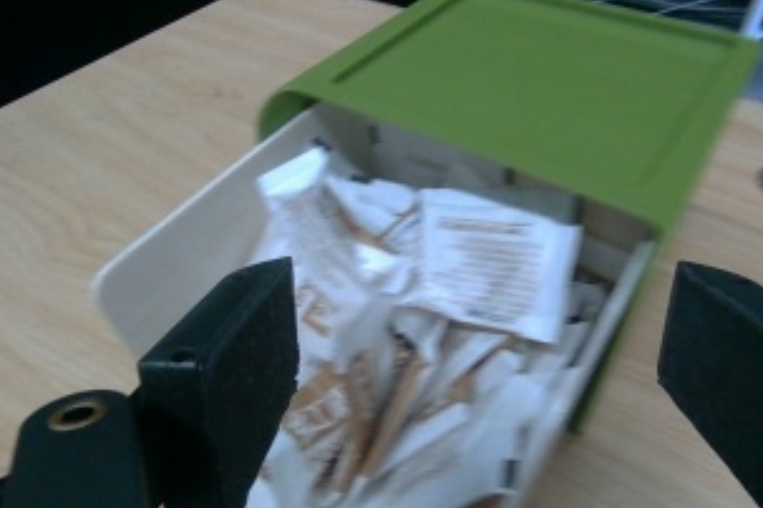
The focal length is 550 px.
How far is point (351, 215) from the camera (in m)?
0.207
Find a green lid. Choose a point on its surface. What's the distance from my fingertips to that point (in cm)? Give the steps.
Where the fingertips would meet: at (468, 303), depth ~ 11.2 cm
Green lid: at (580, 89), depth ~ 19.7 cm
Forward = object depth - fingertip depth = 19.7 - 11.2 = 8.5 cm
Right of the fingertips ~ 4.7 cm
Down from the fingertips ~ -7.2 cm
Straight-line distance = sqrt(forward**2 + right**2 + down**2) = sqrt(8.5**2 + 4.7**2 + (-7.2)**2) = 12.1 cm
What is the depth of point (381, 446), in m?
0.175
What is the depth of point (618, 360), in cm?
26.4
